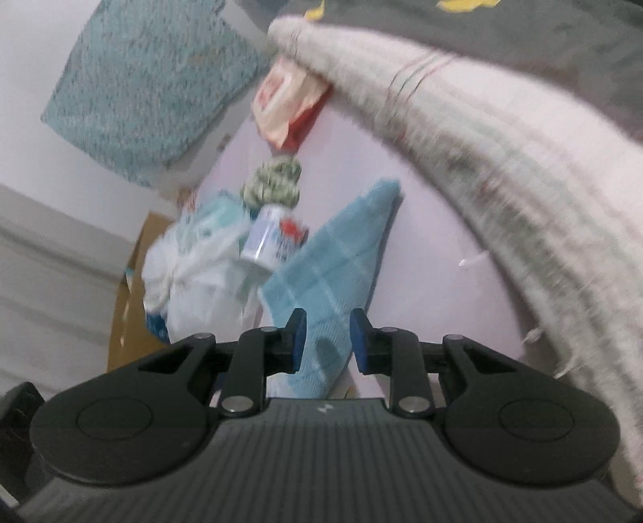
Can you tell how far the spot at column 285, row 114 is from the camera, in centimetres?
37.1 centimetres
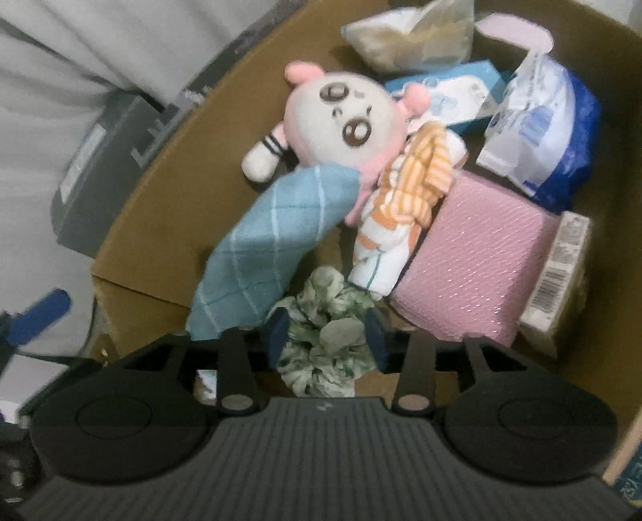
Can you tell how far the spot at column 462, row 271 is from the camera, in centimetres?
17.0 centimetres
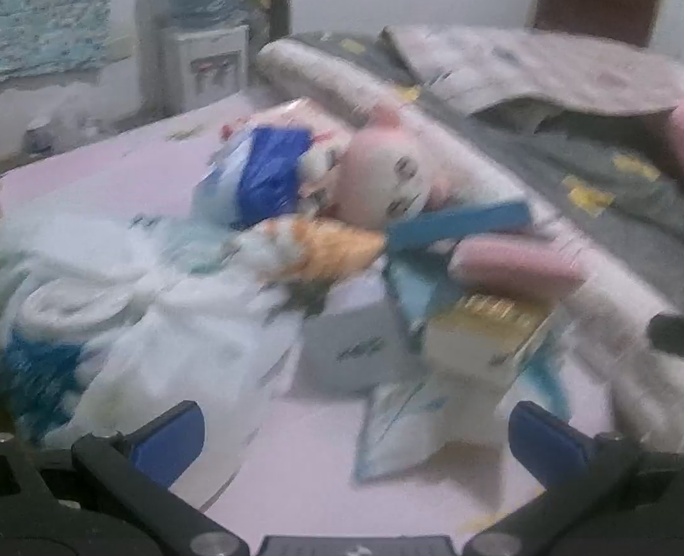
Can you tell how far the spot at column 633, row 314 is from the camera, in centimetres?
31.9 centimetres
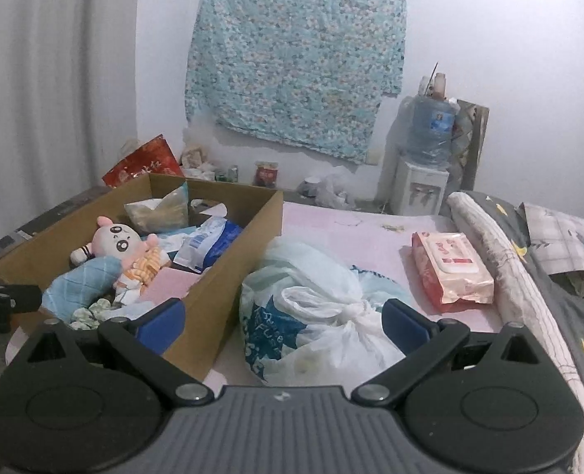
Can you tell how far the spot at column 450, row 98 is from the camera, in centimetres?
162.1 centimetres
